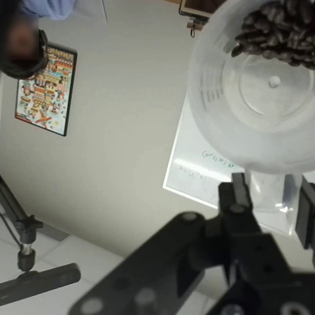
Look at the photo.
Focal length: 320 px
[request] Tell me the distance from the viewpoint to the whiteboard at <195, 150>.
[A] 3.59 m
[B] 2.38 m
[C] 5.41 m
[reply] B
[request] What's the straight distance from pixel <148, 74> over to pixel <100, 219>?
[A] 1.43 m
[B] 2.12 m
[C] 0.96 m
[reply] A
[request] how far away is pixel <255, 100> from the camera in this shot
[A] 0.09 m
[B] 0.16 m
[reply] B
[request] What's the distance to pixel <74, 199> from the camera position?
[A] 3.11 m
[B] 1.62 m
[C] 0.85 m
[reply] A
[request] In this picture, how far from the camera is pixel <151, 43>?
[A] 2.27 m
[B] 0.27 m
[C] 0.55 m
[D] 1.12 m
[reply] A
